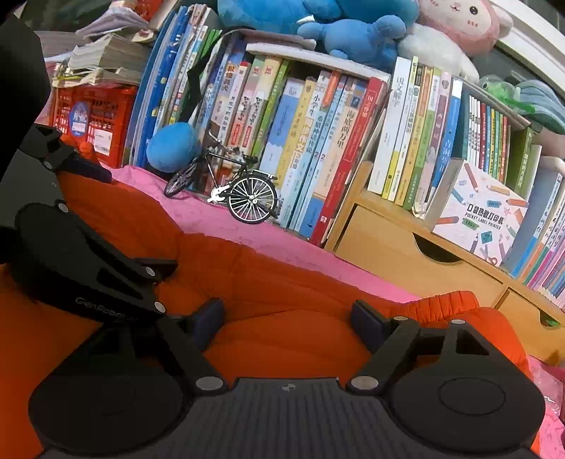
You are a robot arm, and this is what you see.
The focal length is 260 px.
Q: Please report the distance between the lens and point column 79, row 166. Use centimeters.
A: 14.6 centimeters.
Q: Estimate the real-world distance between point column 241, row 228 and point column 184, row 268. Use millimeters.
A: 164 millimeters.
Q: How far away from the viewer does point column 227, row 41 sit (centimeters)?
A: 28.7 centimeters.
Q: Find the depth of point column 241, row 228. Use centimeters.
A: 32.1 centimeters.
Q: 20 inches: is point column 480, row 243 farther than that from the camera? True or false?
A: False.
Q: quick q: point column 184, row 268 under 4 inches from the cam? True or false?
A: False.
